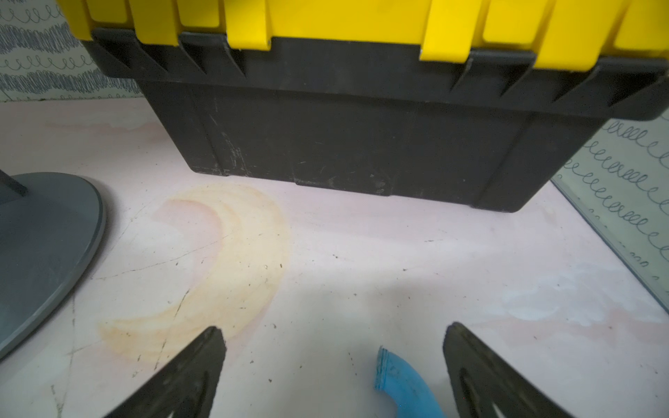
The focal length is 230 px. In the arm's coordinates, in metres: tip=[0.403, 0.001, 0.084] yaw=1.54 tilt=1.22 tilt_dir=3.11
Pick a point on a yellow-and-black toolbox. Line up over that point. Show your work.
Yellow-and-black toolbox: at (344, 126)
Spot straight below the gripper: (332, 374)
Offset right in the picture ≈ 0.008 m
Offset up in the picture ≈ 0.131 m
Picture right, in the arm's axes = (cos(yaw), sin(yaw)) = (cos(1.54), sin(1.54)) = (0.031, 1.000)
Picture up, in the arm's axes = (-sin(yaw), cos(yaw)) = (-1.000, 0.031)
Move = offset right × picture right + offset up × picture up = 0.008 × (0.031, 1.000) + 0.131 × (-1.000, 0.031) = (-0.131, 0.012) m
New position = tip + move = (0.403, 0.001) + (-0.131, 0.012) = (0.272, 0.013) m
Distance to move = √((-0.131)² + 0.012²) = 0.132 m
Already lined up (within 0.02 m)? 0.132 ≥ 0.02, so no
